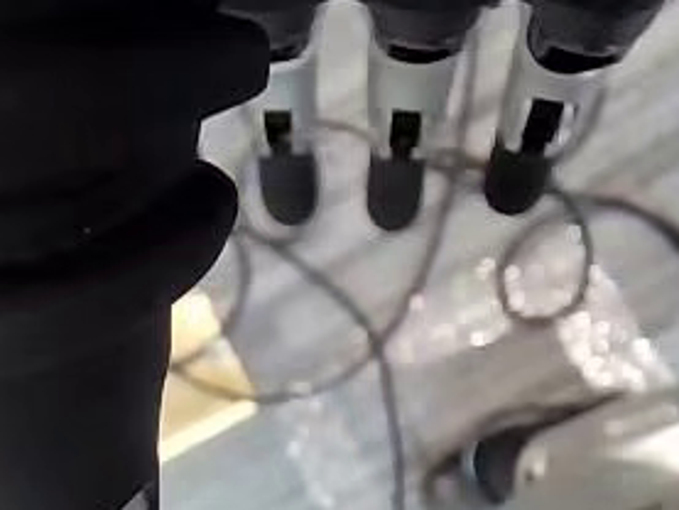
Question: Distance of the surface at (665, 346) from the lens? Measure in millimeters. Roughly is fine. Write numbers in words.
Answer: five hundred eighty-eight millimetres

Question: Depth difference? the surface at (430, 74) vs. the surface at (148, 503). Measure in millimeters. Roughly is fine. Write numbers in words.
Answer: fifty-eight millimetres

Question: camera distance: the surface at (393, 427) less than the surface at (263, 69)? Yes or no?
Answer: no

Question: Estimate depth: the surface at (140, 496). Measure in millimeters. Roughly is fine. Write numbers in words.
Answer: ninety-seven millimetres

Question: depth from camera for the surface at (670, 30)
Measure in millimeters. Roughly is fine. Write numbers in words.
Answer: six hundred thirty-five millimetres

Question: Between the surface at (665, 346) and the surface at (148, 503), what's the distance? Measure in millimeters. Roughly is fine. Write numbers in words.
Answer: five hundred seventy millimetres

